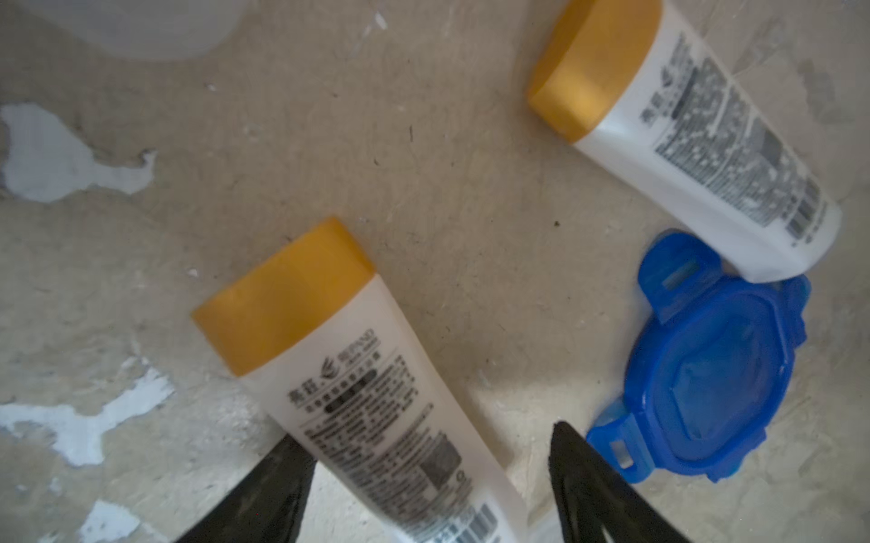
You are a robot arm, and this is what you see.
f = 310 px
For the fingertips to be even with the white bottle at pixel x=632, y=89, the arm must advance 2.8 centimeters.
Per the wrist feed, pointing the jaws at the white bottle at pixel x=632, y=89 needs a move up.
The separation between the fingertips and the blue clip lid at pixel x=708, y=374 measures 12.5 centimeters.
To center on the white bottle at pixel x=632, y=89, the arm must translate right.
